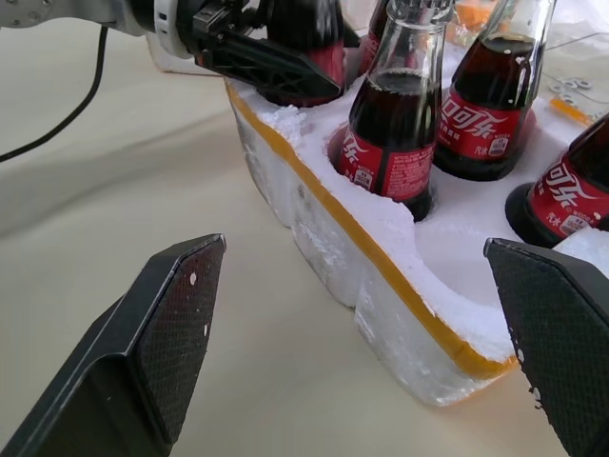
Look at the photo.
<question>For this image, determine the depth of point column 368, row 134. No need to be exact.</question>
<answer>7 in</answer>
